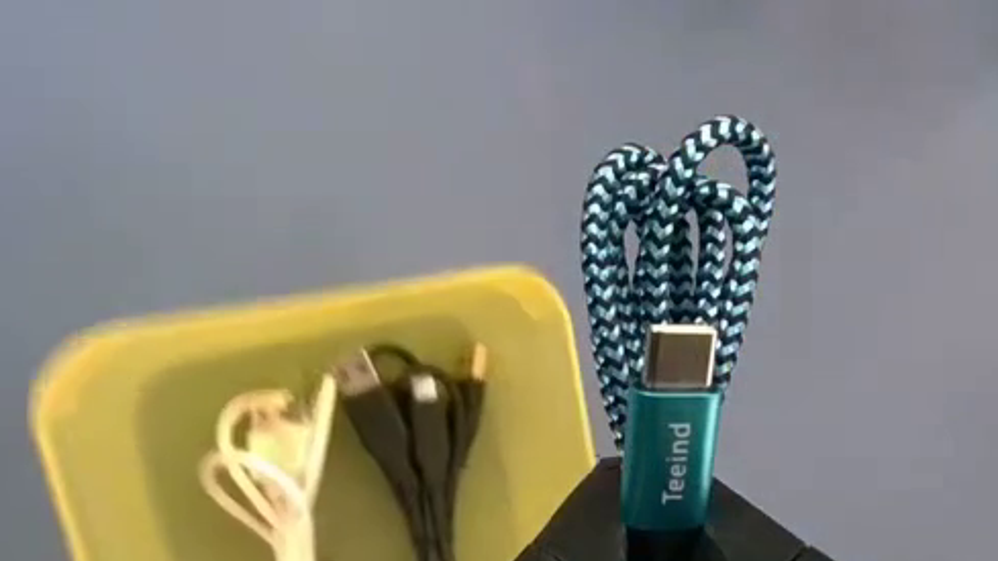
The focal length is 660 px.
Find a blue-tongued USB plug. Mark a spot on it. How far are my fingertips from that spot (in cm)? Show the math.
Where the fingertips would meet: at (650, 489), depth: about 11.0 cm
Blue-tongued USB plug: at (672, 425), depth: about 8.0 cm
Forward = object depth - fingertip depth = 8.0 - 11.0 = -3.0 cm
Right of the fingertips: about 0.0 cm
Down from the fingertips: about -1.3 cm
Straight-line distance = sqrt(forward^2 + right^2 + down^2) = sqrt((-3.0)^2 + 0.0^2 + (-1.3)^2) = 3.3 cm
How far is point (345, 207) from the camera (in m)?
0.236
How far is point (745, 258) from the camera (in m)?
0.086
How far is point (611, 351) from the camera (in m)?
0.089
